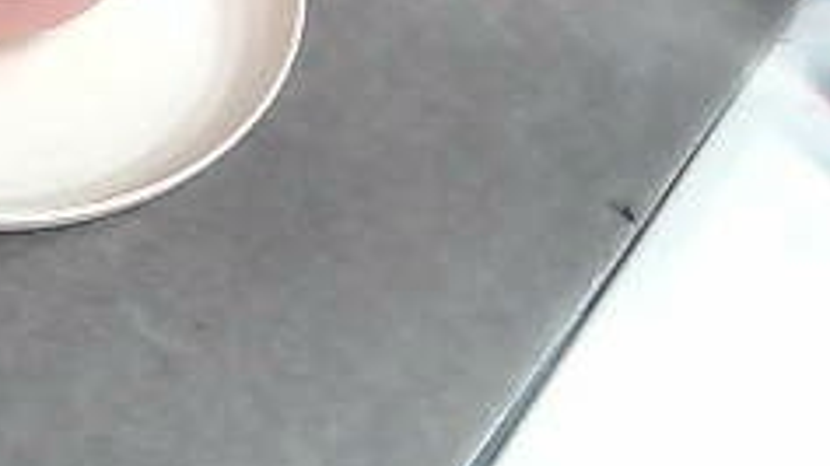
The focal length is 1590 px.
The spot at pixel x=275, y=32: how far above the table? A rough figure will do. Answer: About 18 mm.
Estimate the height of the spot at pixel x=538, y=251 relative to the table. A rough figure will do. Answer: About 0 mm.
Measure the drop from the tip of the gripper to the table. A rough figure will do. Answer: About 276 mm.
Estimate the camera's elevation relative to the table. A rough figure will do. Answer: About 385 mm.
